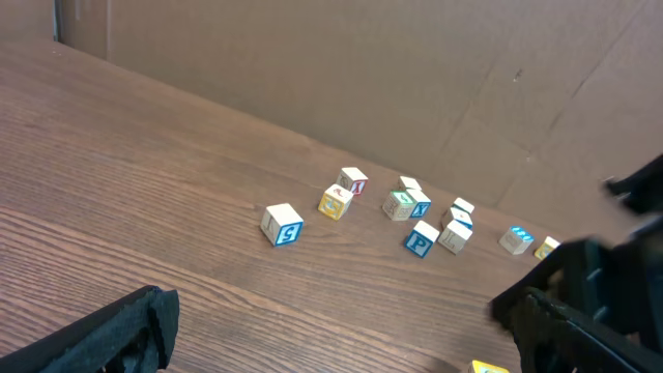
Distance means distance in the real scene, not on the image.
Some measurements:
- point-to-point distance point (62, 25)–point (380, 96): 59.1cm.
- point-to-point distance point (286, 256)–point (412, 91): 37.5cm.
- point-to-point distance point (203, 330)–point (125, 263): 8.9cm.
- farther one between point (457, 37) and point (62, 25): Point (62, 25).
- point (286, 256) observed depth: 34.6cm.
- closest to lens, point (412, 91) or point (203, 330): Point (203, 330).
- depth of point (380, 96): 58.5cm.
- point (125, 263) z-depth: 27.5cm.
